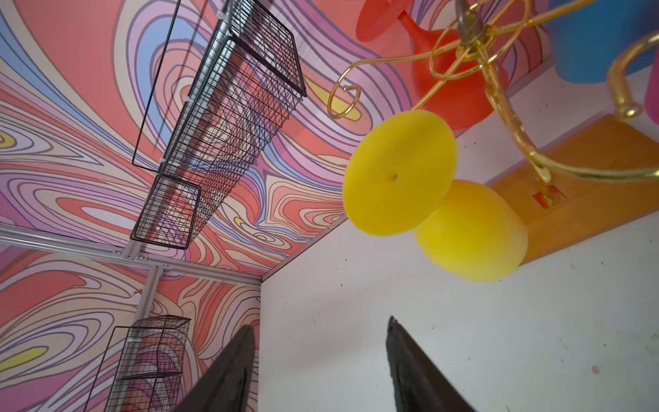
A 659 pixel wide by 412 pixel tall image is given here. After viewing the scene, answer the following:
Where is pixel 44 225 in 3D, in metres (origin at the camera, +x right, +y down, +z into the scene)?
(-0.733, 0.050, 0.620)

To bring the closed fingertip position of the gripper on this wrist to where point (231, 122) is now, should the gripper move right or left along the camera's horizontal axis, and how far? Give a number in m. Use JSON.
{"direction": "left", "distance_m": 0.169}

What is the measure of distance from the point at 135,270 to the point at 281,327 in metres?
0.502

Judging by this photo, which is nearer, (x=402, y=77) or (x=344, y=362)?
(x=402, y=77)

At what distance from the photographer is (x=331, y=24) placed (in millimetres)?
360

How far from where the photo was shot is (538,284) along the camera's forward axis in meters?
0.323

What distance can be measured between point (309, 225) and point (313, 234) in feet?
0.179

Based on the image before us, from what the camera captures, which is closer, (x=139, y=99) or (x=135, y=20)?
(x=135, y=20)

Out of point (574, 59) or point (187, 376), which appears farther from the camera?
point (187, 376)

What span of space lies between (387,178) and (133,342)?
82.3 cm

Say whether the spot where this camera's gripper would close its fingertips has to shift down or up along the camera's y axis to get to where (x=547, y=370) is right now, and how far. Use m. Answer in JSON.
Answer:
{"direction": "down", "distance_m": 0.145}

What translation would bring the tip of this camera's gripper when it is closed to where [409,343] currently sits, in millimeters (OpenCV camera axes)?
(32, -7, -17)

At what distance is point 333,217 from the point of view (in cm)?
72.7

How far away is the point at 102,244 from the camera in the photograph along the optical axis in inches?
27.62

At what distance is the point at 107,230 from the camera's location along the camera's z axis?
2.176 feet

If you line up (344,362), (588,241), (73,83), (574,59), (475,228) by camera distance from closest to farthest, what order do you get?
(475,228), (574,59), (588,241), (73,83), (344,362)

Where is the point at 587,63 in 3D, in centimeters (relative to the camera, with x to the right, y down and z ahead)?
(23.2, -11.3, 19.8)

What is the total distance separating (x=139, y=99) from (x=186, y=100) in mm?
121

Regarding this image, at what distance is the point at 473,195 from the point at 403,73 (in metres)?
0.334

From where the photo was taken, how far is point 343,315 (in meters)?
0.573

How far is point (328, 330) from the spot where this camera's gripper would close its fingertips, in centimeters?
55.8

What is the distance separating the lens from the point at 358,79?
0.425 m

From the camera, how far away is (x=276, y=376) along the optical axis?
69.5 centimetres

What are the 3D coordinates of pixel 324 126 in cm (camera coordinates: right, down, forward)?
(1.9, -15.8, 49.2)

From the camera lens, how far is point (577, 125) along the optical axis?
1.128 ft

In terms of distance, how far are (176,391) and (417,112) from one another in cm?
85.7

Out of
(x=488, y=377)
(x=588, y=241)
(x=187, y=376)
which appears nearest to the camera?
(x=588, y=241)
